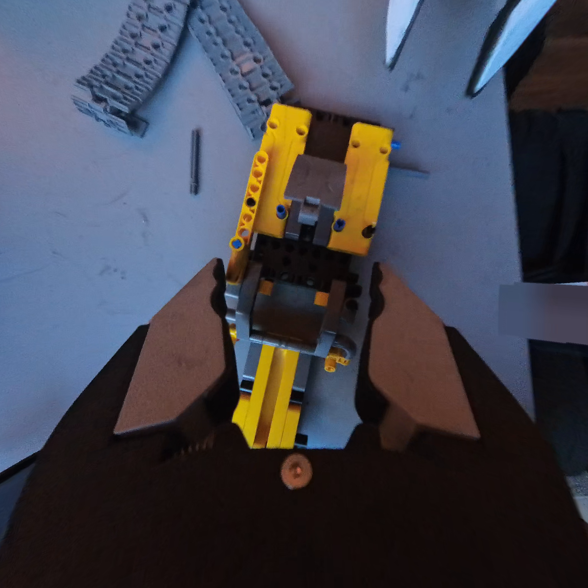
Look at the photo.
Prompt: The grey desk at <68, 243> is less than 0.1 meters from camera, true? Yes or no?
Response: no

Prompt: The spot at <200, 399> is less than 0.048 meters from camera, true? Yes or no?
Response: no

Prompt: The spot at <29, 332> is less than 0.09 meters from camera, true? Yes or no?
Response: no

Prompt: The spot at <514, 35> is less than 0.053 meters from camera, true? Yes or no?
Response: no

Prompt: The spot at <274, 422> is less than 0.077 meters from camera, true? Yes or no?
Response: no

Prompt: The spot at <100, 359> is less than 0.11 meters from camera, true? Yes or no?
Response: no

